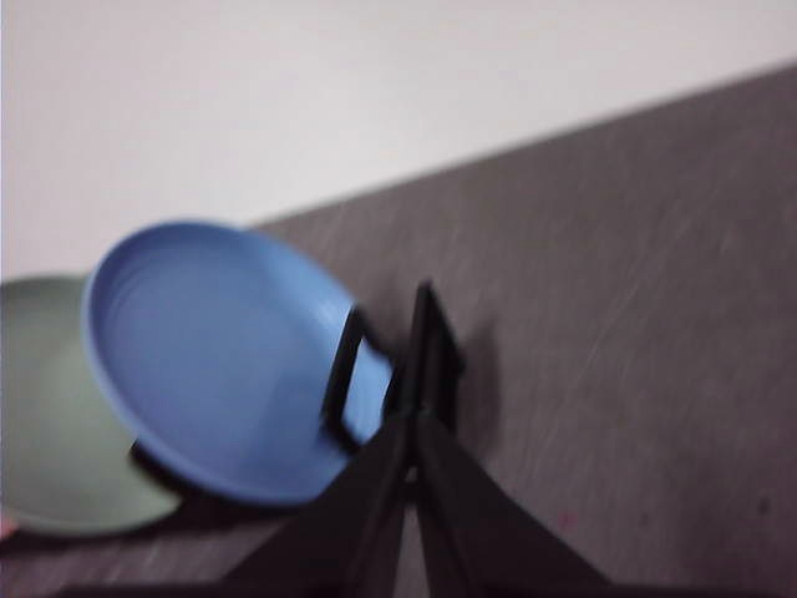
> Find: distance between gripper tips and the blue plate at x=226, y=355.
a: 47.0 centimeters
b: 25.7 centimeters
b
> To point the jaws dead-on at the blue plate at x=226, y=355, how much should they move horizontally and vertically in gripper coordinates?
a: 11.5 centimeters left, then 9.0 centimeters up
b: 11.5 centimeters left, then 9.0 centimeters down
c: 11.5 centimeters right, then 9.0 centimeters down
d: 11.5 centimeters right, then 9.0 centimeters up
b
